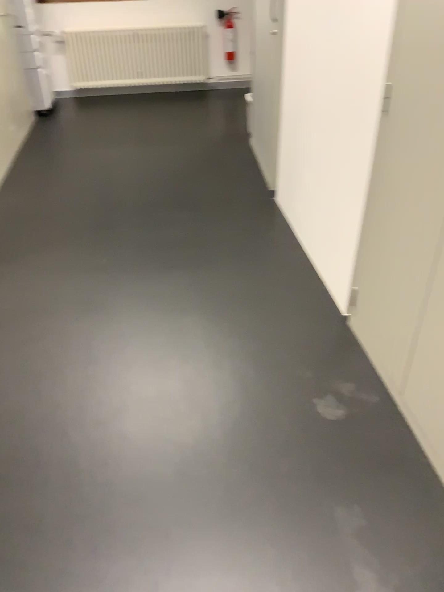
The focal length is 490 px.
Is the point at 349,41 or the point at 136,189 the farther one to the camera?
the point at 136,189

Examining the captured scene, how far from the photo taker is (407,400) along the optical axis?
173cm

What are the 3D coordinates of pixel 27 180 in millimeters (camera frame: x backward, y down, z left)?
(-3643, -804, 1423)

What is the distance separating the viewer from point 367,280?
2.02m

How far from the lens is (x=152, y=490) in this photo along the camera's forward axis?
59.9 inches

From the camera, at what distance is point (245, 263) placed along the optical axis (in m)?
2.61

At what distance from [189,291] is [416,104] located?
4.30 feet

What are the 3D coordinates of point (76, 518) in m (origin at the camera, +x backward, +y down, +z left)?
(-1.45, 0.67, 0.42)

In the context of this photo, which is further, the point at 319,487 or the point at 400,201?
the point at 400,201

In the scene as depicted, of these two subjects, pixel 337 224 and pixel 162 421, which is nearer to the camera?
pixel 162 421

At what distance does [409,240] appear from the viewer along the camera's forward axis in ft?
5.30

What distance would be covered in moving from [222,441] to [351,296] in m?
0.95

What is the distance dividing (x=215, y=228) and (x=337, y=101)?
1.05 m

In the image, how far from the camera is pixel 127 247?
2.79 metres

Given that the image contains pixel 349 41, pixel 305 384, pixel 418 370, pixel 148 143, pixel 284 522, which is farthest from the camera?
pixel 148 143

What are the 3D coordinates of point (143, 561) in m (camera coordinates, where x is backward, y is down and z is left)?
(-1.34, 0.74, 0.21)

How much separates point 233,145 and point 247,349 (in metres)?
2.55

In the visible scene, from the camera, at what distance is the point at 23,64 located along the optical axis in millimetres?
4203

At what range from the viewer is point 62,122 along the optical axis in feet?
16.0

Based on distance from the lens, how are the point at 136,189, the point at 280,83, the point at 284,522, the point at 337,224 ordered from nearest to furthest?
1. the point at 284,522
2. the point at 337,224
3. the point at 280,83
4. the point at 136,189

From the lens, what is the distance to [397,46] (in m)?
1.65

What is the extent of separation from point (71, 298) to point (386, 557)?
1.71m

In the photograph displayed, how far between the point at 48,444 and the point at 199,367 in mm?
613
